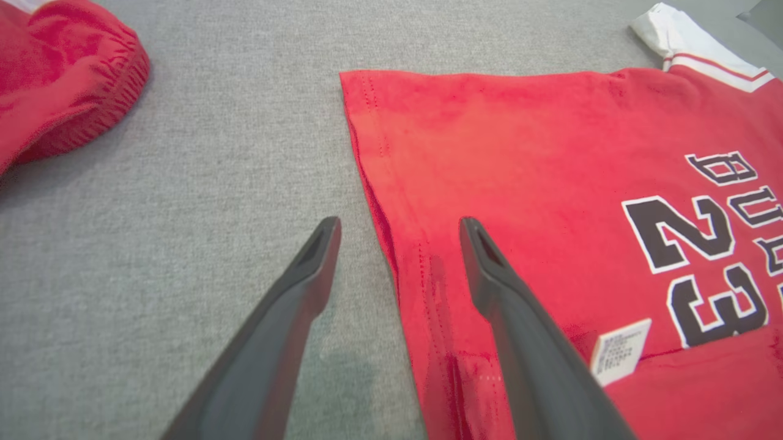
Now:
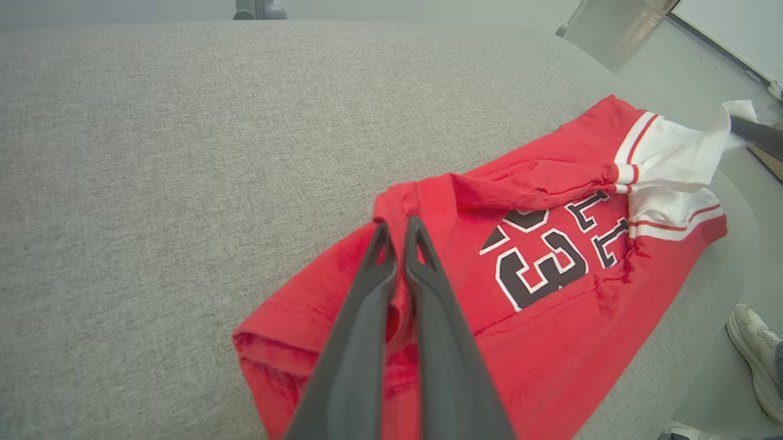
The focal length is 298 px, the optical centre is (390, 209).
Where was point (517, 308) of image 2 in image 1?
[685, 344]
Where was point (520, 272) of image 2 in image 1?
[693, 305]
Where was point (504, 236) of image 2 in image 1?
[682, 258]
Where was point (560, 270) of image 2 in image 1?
[739, 314]
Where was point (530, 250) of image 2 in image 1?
[707, 283]
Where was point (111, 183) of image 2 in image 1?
[293, 115]
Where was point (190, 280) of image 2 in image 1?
[358, 225]
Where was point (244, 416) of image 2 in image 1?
[396, 372]
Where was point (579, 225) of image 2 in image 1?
[767, 266]
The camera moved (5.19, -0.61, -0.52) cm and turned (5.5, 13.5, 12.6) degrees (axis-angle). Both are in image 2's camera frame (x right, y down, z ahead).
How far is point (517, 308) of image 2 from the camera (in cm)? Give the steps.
Same point in image 1: (685, 344)
Lens distortion: too large to triangulate
Depth by eye ≈ 18.2 cm
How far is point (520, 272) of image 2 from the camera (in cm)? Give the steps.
Same point in image 1: (693, 305)
Lens distortion: too large to triangulate
Depth by eye ≈ 19.5 cm
